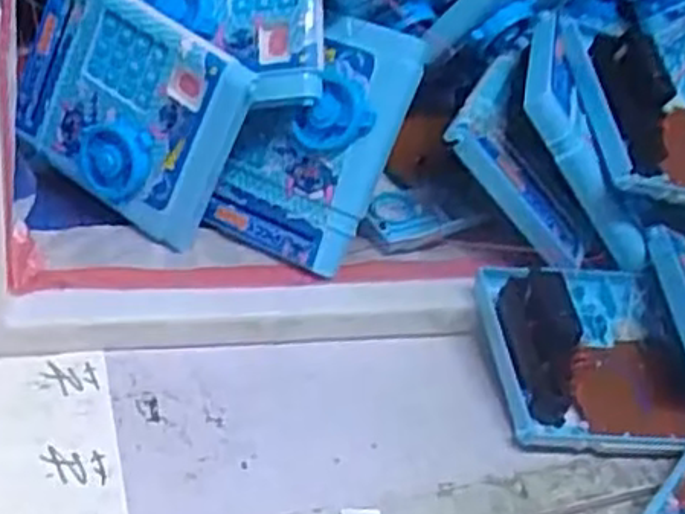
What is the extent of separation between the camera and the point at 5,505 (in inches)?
17.48

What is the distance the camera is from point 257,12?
0.608 m

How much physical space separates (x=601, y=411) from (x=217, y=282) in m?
0.248

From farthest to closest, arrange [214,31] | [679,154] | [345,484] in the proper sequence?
[679,154] → [214,31] → [345,484]

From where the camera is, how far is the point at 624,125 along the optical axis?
636 mm

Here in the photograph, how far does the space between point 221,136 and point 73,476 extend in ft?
0.784

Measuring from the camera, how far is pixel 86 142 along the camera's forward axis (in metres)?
0.621

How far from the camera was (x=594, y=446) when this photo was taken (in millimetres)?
547

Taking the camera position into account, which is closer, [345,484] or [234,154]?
[345,484]

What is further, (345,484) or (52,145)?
(52,145)

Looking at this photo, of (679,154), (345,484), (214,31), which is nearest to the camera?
(345,484)

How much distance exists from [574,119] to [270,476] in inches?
11.96

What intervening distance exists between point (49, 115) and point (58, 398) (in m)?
0.223

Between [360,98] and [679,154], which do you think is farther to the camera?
[679,154]

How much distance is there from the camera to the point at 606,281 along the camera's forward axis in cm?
64.6

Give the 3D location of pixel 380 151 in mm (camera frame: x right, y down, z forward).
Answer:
(24, -68, 613)

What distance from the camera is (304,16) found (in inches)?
23.40

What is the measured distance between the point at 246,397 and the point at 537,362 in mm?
172

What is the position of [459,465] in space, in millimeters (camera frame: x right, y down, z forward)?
(64, 114, 525)

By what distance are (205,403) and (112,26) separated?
0.828 feet

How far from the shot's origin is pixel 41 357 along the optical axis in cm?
54.2

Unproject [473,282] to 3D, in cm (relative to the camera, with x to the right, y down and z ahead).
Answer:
(8.7, 1.7, 63.9)

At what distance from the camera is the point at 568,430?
0.546 metres
